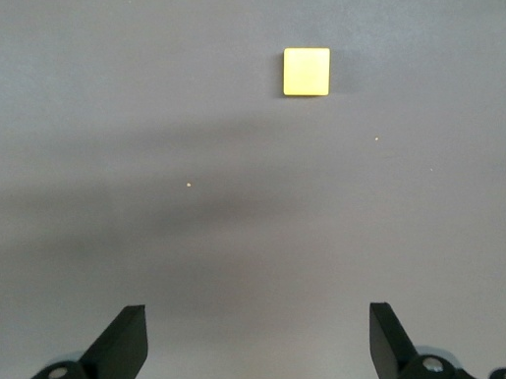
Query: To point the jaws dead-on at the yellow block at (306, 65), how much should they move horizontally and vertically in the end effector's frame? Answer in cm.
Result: Move 3.7 centimeters right and 14.5 centimeters up.
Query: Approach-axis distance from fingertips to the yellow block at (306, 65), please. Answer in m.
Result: 0.262 meters.
